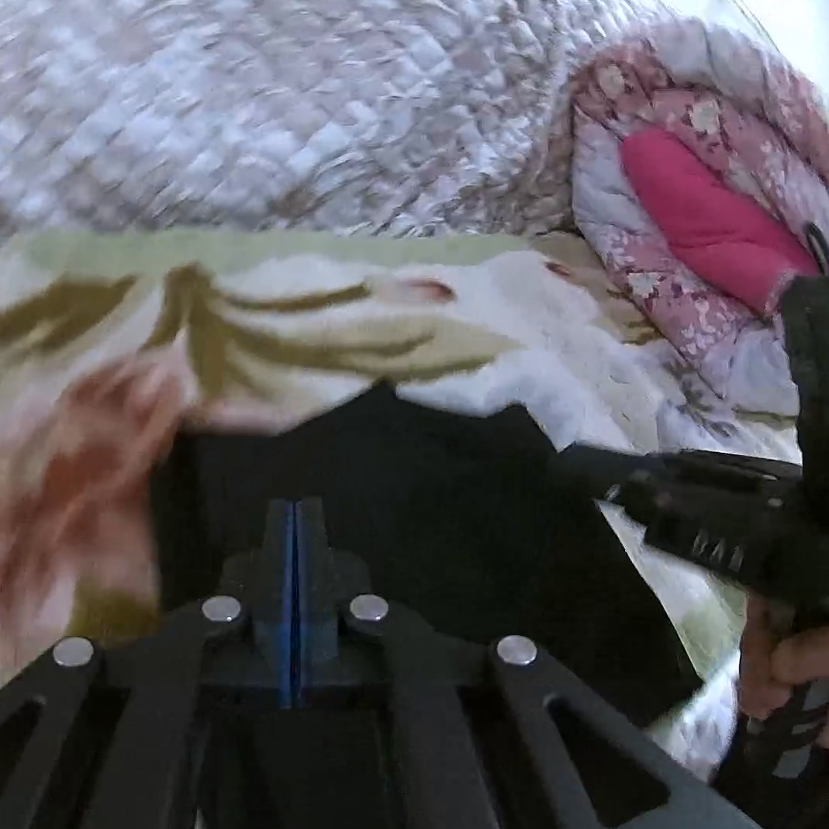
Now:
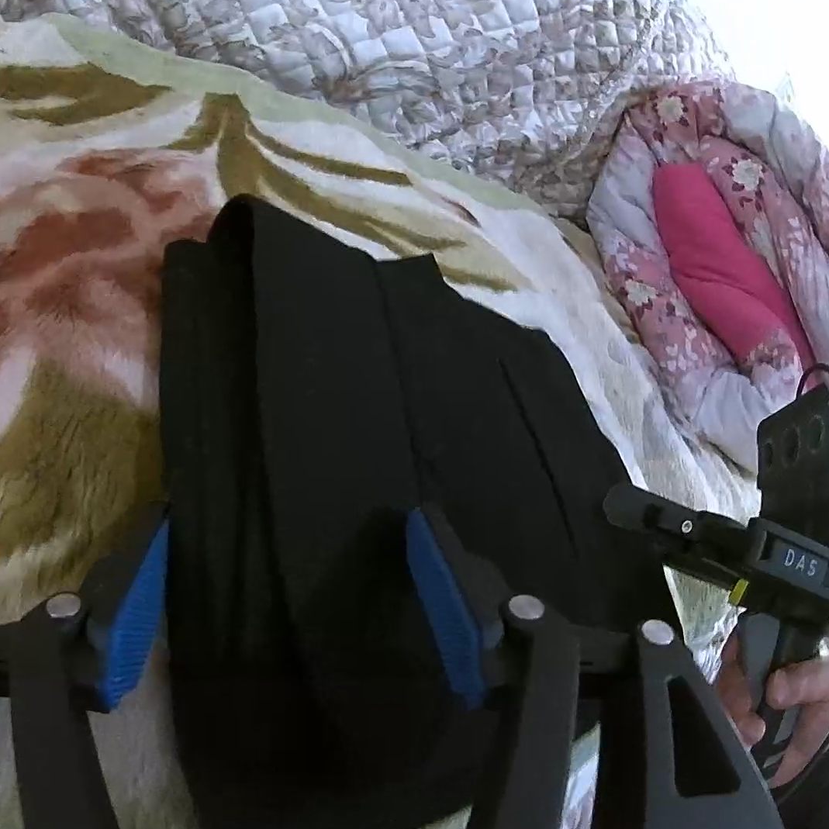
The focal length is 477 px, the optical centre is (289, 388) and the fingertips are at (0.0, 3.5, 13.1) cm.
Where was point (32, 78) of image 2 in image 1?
[16, 316]
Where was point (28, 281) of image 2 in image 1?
[57, 519]
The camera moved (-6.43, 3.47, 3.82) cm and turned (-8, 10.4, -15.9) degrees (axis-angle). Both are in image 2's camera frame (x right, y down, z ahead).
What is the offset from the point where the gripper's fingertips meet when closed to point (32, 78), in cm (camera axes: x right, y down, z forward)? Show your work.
Match in image 1: (16, 316)
Lens distortion: too large to triangulate
Depth ~ 20.2 cm
Right of the camera ~ -14.8 cm
Down from the camera ~ -17.8 cm
Offset = (right, down, depth) - fingertips = (-14.8, -17.8, 20.2) - (0.0, 3.5, 13.1) = (-14.8, -21.3, 7.1) cm
Between the fingers? no
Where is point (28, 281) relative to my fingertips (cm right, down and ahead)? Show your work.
Match in image 1: (57, 519)
Lens distortion: too large to triangulate
Depth ~ 14.3 cm
Right of the camera ~ -8.9 cm
Down from the camera ~ -3.6 cm
Offset = (right, down, depth) - fingertips = (-8.9, -3.6, 14.3) - (0.0, 3.5, 13.1) = (-8.9, -7.1, 1.2) cm
Between the fingers? no
